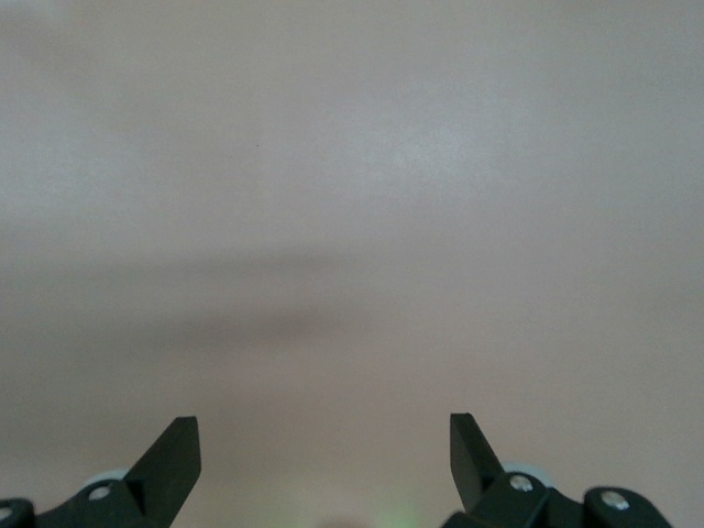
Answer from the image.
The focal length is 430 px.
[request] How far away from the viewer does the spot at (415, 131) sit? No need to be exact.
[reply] That's 24 in.
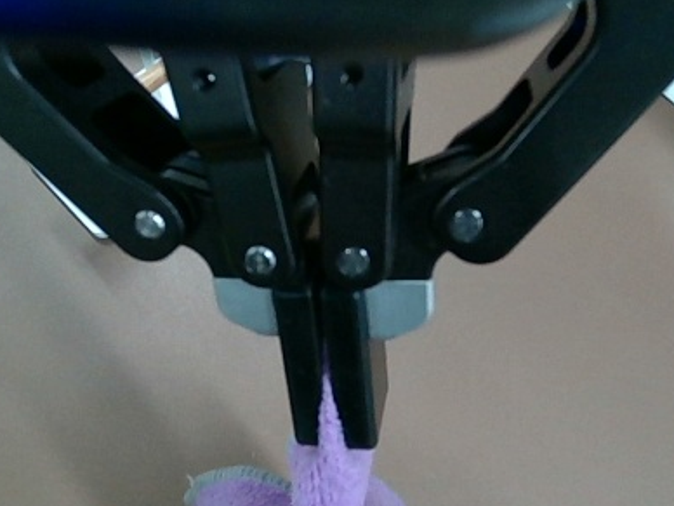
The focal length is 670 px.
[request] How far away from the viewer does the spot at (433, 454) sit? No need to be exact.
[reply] That's 20 in.
